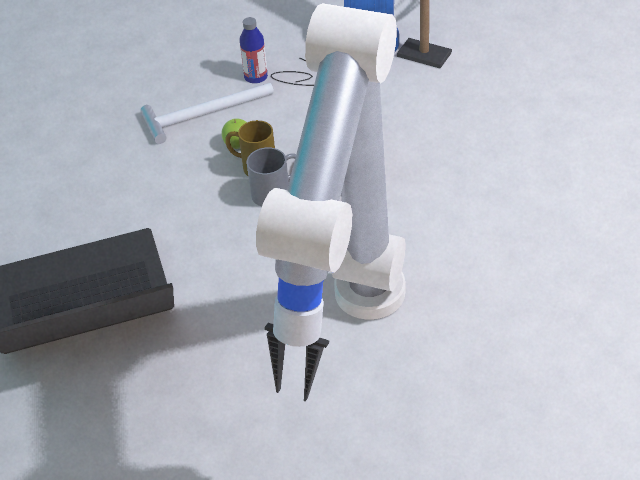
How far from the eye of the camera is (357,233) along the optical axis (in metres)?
2.00

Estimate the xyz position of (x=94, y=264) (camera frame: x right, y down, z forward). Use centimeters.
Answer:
(-44.0, 4.8, 226.1)

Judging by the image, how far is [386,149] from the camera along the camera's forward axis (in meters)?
2.46

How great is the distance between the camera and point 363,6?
8.497 ft

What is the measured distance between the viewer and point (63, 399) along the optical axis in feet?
6.74

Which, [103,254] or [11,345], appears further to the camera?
[103,254]

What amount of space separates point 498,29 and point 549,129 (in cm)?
37.2

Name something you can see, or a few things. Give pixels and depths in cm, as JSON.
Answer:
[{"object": "laptop", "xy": [79, 287], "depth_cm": 222.1}, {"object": "mug", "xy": [267, 172], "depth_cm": 239.5}]

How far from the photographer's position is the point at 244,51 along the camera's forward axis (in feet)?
8.49

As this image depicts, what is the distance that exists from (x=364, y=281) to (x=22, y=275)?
678 mm

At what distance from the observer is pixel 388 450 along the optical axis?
6.369ft

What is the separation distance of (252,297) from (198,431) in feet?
1.02

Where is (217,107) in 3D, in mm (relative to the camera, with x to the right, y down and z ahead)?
(-227, -293, 2568)

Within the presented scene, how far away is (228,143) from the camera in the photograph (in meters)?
2.42

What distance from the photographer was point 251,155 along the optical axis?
2.34 meters

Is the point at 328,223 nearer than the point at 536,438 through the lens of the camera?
Yes

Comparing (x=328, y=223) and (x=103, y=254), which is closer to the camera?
(x=328, y=223)

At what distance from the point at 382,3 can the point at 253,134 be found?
0.45 metres
